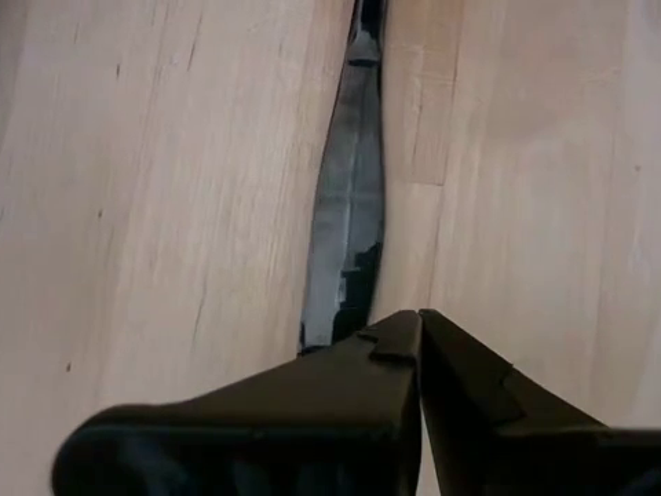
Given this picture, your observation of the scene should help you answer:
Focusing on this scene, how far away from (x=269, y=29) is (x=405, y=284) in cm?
9.1

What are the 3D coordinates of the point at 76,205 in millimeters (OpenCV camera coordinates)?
(-78, -13, 143)

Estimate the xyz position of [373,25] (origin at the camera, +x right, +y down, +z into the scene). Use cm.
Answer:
(1.4, -6.8, 13.7)

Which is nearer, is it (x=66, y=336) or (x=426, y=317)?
(x=426, y=317)

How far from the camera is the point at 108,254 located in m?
0.14

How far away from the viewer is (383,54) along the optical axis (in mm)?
138

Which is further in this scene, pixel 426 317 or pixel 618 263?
pixel 618 263

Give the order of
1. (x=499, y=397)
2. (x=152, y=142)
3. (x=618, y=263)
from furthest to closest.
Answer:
(x=152, y=142)
(x=618, y=263)
(x=499, y=397)

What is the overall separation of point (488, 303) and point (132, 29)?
14.1cm

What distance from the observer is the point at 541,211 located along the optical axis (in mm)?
127

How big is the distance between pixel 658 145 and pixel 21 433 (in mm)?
206

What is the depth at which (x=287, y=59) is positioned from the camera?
0.14m

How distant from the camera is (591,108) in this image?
12.9cm

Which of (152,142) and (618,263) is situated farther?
(152,142)

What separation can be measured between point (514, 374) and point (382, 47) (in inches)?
4.19

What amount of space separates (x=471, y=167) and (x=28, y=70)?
0.14m

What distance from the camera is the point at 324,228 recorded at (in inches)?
5.11

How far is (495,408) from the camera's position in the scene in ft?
0.20

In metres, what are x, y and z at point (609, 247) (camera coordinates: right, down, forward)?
(0.081, 0.000, 0.123)

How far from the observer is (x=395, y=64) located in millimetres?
138

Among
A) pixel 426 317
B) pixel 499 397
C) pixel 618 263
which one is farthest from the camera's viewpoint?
pixel 618 263

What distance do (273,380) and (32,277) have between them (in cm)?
11.6

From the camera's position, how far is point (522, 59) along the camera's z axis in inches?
5.25
